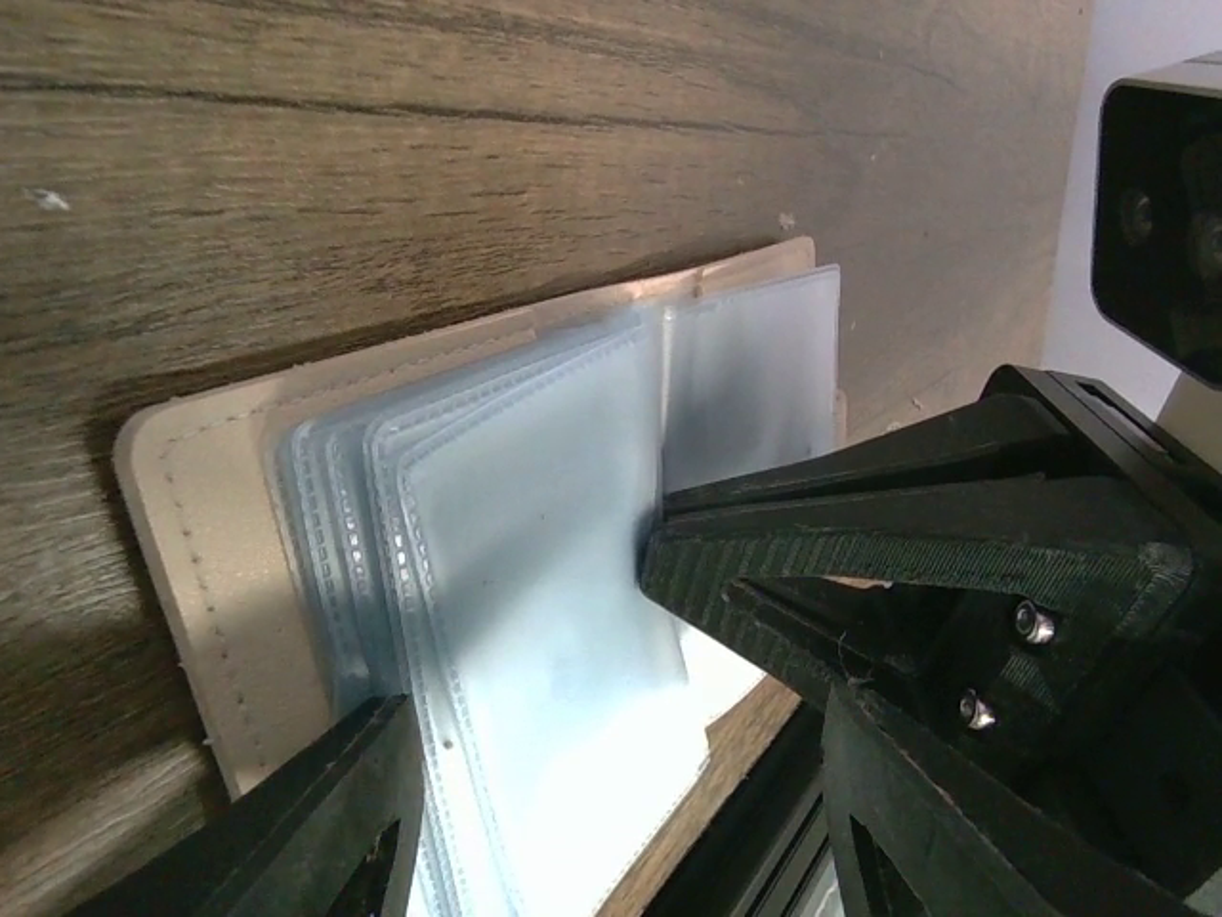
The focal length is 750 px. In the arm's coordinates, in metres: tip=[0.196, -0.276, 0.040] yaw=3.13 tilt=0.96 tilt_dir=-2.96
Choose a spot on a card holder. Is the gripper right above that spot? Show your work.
Card holder: at (191, 554)
Where the gripper would land: (498, 683)
Error right in the image ≈ -0.034 m
Error up in the image ≈ 0.030 m
Image right, in the arm's axes = (cos(yaw), sin(yaw)) = (cos(3.13), sin(3.13)) = (-1.000, 0.012)
Image up, in the arm's axes = (-sin(yaw), cos(yaw)) = (-0.012, -1.000)
Move = error right × image right + error up × image up = -0.034 × (-1.000, 0.012) + 0.030 × (-0.012, -1.000) = (0.034, -0.030) m
New position = tip + move = (0.196, -0.276) + (0.034, -0.030) = (0.230, -0.306) m
Distance to move = √(0.034² + (-0.030)²) = 0.045 m
Lined up (within 0.02 m)? 0.045 ≥ 0.02, so no
